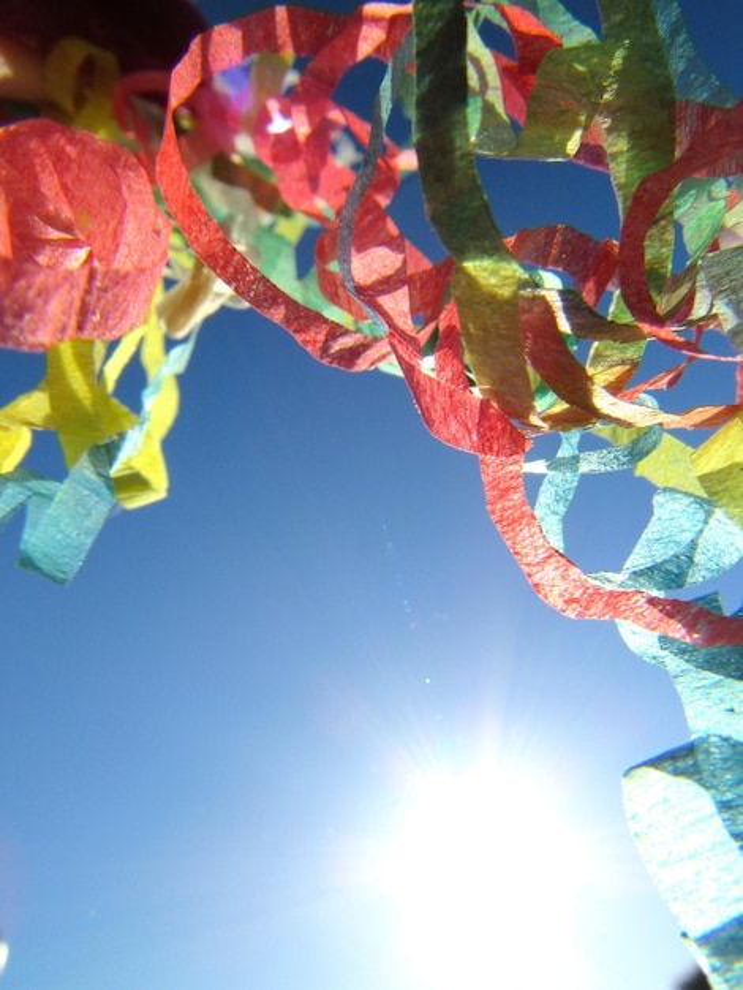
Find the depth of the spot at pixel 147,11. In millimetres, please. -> Depth: 483 mm.
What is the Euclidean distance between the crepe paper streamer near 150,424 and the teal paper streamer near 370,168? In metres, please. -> Close to 0.164 m.
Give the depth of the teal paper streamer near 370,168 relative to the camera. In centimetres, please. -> Close to 36.8 cm.
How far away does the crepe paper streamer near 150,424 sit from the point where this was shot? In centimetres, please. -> Approximately 48.4 cm.
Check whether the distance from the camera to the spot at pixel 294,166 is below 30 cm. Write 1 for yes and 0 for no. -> 0
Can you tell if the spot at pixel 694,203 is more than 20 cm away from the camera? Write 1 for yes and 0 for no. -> 1
